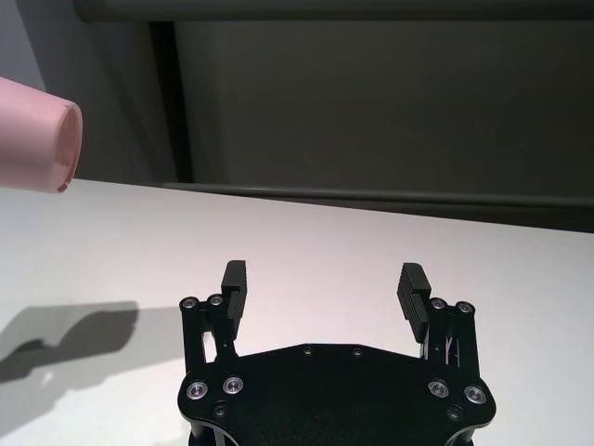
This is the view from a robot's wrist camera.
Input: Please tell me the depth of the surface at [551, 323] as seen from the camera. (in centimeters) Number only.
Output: 29.1
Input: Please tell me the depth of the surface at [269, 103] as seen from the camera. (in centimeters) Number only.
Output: 87.4
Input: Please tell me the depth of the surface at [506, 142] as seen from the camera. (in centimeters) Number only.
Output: 86.7
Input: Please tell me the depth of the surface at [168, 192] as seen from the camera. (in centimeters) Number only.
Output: 49.6
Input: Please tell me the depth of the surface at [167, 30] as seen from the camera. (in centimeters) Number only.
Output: 86.1
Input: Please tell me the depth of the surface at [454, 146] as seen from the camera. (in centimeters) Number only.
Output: 88.3
